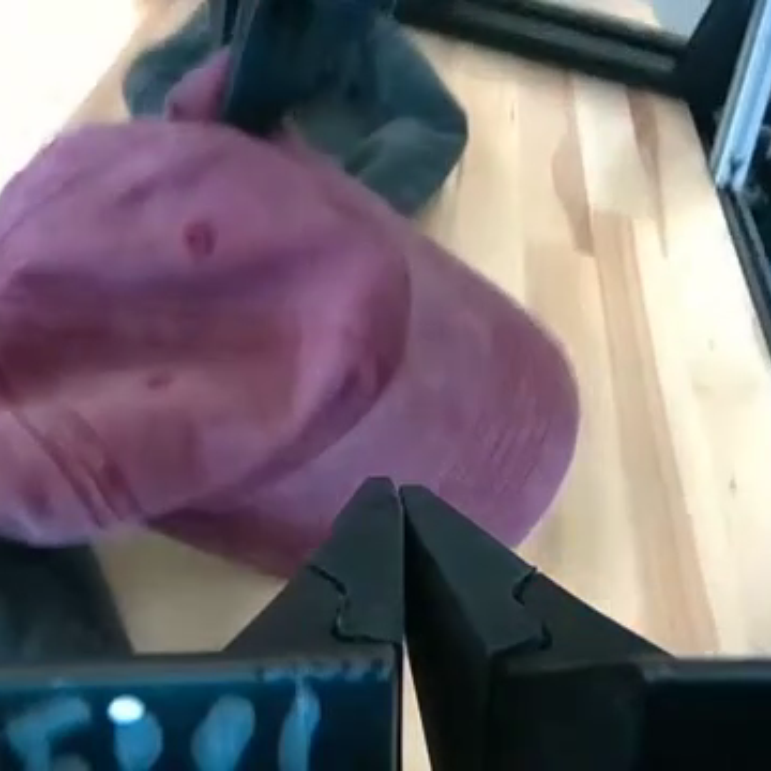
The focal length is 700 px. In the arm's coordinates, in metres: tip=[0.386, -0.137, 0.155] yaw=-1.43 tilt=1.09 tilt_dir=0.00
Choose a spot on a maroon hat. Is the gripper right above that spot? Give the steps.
Maroon hat: at (148, 258)
Spot straight below the gripper: (253, 762)
Error right in the image ≈ -0.056 m
Error up in the image ≈ 0.103 m
Image right, in the arm's axes = (cos(yaw), sin(yaw)) = (cos(-1.43), sin(-1.43)) = (0.140, -0.990)
Image up, in the arm's axes = (-sin(yaw), cos(yaw)) = (0.990, 0.140)
Move = error right × image right + error up × image up = -0.056 × (0.140, -0.990) + 0.103 × (0.990, 0.140) = (0.094, 0.070) m
Goal = tip + move = (0.386, -0.137) + (0.094, 0.070) = (0.480, -0.067) m
Distance to move = √(0.094² + 0.070²) = 0.117 m
Lined up (within 0.02 m)? 0.117 ≥ 0.02, so no
